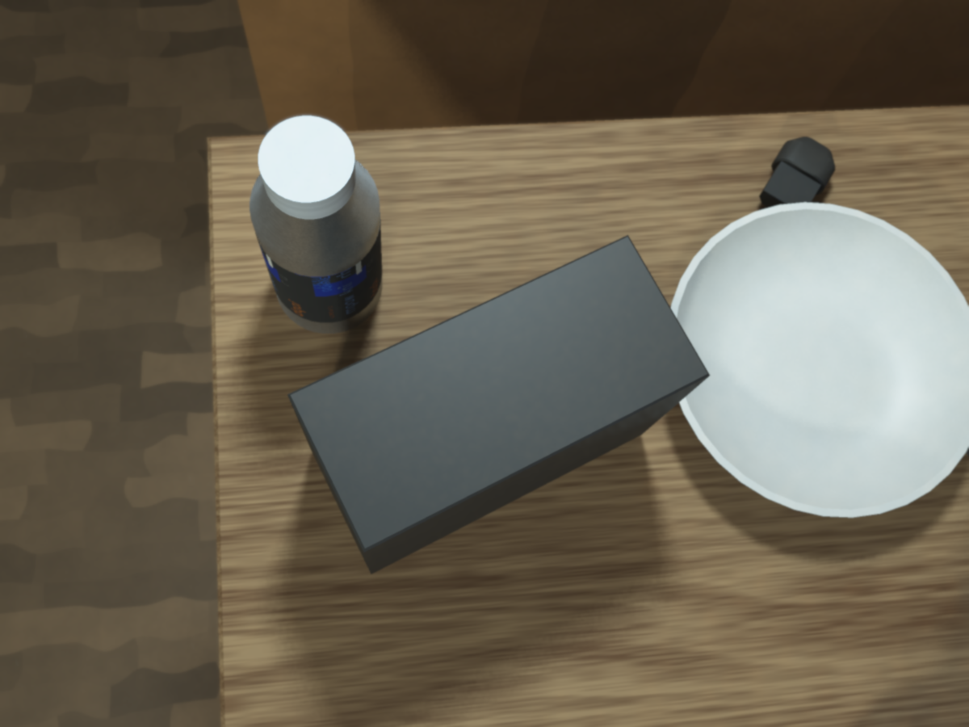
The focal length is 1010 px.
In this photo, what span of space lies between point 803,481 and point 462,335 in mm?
170

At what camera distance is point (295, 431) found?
0.409 metres

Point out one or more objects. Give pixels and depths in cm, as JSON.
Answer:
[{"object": "box", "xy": [497, 401], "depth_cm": 31.9}, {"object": "bottle", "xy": [318, 225], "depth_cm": 33.2}]

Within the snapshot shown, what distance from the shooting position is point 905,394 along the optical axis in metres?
0.429

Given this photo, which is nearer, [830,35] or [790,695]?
[790,695]

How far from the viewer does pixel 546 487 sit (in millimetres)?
412

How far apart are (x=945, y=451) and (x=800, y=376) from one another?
2.51 inches

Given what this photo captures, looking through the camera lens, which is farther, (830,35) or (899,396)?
(830,35)

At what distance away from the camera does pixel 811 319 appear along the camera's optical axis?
43.7 centimetres

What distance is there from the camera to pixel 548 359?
0.324m

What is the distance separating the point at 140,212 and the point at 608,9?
0.761m

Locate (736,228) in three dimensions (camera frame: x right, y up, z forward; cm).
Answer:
(10.5, 5.6, 42.2)

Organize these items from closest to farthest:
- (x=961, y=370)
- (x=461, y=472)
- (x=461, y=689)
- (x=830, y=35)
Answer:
(x=461, y=472) < (x=461, y=689) < (x=961, y=370) < (x=830, y=35)

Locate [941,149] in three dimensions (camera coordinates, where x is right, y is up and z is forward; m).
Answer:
(0.213, 0.100, 0.470)

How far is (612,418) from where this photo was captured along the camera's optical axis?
12.64 inches

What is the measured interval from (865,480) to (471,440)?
0.611ft

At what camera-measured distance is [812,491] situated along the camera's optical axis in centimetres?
40.5

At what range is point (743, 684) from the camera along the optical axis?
39.7 centimetres
